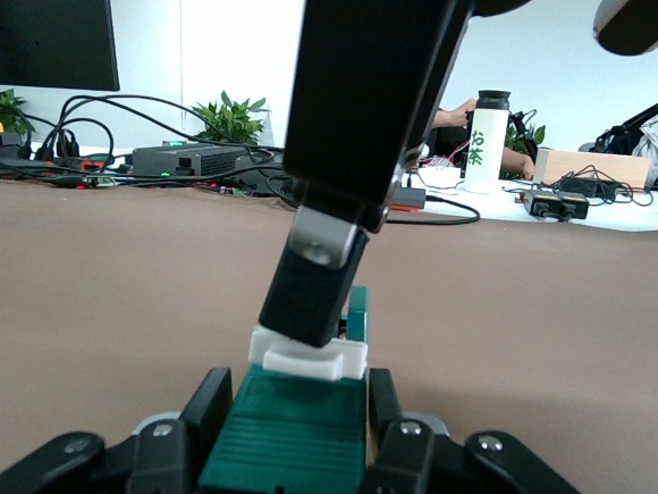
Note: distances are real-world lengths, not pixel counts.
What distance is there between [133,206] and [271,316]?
474mm

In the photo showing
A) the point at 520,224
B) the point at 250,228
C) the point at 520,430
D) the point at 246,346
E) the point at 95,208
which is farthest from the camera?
the point at 520,224

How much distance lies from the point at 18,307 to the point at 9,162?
0.566 metres

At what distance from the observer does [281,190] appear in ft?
2.122

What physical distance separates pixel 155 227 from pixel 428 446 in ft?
1.346

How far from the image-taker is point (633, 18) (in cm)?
15.4

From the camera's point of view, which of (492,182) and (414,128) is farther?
(492,182)

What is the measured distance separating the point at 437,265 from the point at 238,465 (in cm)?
30.8

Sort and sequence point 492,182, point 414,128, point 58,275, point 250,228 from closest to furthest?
1. point 414,128
2. point 58,275
3. point 250,228
4. point 492,182

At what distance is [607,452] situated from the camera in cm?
17.4

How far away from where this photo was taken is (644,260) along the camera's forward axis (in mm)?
459

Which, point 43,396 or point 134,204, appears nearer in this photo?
point 43,396

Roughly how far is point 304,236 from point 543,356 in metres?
0.190

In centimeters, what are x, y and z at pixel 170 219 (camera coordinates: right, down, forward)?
(-17.7, -3.0, 49.3)

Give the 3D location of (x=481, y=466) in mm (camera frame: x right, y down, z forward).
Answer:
(35, 51, 101)

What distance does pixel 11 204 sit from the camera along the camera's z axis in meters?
0.511

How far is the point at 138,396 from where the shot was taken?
0.628 ft

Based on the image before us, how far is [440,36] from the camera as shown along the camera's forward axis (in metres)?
0.098

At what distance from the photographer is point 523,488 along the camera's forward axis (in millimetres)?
92

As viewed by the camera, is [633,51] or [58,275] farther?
[58,275]

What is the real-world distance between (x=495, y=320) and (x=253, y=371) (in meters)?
0.192

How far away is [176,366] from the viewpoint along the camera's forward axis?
21.5 cm

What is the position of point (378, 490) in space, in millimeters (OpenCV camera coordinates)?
(10, 48, 87)
